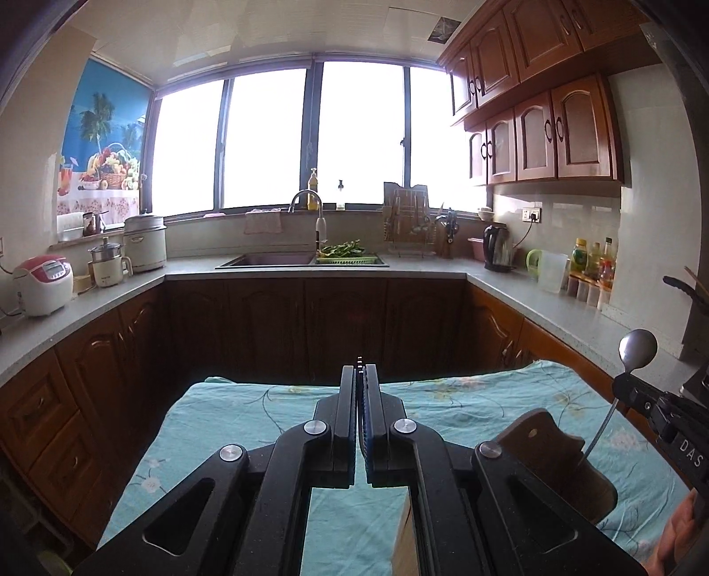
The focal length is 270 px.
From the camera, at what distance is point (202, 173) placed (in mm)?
1589

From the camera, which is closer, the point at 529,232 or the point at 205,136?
the point at 529,232

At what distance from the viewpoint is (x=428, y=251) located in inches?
59.92

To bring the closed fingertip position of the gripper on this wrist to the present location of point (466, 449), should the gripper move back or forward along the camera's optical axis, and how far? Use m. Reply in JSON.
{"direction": "back", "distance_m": 0.059}

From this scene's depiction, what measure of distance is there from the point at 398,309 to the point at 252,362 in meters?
0.74

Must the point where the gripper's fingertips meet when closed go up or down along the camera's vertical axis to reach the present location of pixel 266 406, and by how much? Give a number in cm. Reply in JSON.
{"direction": "down", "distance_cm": 12.4}

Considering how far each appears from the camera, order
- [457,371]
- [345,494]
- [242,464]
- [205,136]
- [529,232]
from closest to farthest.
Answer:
[242,464]
[345,494]
[457,371]
[529,232]
[205,136]

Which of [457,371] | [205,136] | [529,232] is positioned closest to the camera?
[457,371]

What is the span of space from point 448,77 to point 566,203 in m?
1.24

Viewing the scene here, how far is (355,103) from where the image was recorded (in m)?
1.53

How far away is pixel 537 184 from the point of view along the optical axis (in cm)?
105.7

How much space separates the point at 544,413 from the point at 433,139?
6.577ft

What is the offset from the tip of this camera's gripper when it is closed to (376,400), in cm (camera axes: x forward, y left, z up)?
(-3.3, -0.7, -0.1)

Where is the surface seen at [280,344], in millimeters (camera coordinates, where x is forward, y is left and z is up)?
(1211, 360, -186)

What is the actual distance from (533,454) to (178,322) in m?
1.42

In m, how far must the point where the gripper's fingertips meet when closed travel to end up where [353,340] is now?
1.10

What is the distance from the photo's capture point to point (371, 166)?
1.69 meters

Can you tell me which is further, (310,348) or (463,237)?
(463,237)

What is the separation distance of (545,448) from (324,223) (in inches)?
58.53

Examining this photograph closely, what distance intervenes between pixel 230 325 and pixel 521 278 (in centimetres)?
136.2

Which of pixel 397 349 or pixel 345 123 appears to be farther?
pixel 345 123

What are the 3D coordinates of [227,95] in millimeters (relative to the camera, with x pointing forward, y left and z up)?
(1400, 969, 1538)

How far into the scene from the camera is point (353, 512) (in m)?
0.22

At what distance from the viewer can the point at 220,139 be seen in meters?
1.51

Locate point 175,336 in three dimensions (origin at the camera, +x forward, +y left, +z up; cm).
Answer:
(115.8, 93.2, -17.0)

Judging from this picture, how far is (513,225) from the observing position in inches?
61.01

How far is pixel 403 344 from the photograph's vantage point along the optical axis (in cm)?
124.8
